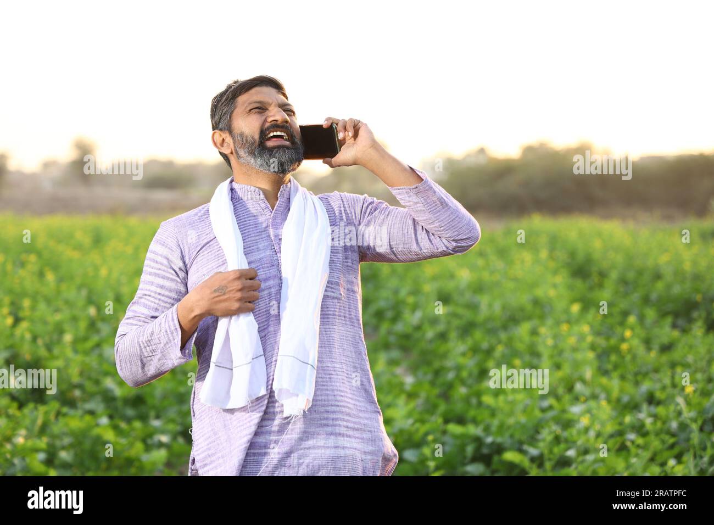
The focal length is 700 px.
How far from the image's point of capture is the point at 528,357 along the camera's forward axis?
555 cm

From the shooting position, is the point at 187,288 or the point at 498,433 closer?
the point at 187,288

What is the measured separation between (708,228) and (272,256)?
46.3 feet

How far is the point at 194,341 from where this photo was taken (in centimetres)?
192

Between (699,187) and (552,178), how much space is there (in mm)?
5845

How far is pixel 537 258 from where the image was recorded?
11.2 meters

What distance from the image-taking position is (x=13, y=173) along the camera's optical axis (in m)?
46.5

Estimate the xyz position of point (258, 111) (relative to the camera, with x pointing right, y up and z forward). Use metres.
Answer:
(-0.28, 0.43, 1.99)

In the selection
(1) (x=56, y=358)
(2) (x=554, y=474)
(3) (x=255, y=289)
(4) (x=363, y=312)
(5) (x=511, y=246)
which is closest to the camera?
(3) (x=255, y=289)

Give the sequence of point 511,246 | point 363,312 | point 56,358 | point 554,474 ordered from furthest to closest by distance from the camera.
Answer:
point 511,246, point 363,312, point 56,358, point 554,474

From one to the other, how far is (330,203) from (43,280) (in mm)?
7313

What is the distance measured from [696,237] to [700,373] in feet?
29.9

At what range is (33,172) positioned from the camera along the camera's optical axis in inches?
2265

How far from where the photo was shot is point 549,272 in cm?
955

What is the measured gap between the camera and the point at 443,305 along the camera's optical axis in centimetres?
775

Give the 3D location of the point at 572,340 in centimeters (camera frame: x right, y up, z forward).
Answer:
(165, -60, 538)

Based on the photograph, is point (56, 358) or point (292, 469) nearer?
point (292, 469)

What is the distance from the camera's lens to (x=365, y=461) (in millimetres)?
1813

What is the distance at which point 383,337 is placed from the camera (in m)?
7.36

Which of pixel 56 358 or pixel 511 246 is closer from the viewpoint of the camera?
pixel 56 358

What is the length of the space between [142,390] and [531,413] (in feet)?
8.78

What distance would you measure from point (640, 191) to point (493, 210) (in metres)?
6.30

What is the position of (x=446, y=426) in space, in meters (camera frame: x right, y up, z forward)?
(0.52, -0.96, 4.08)
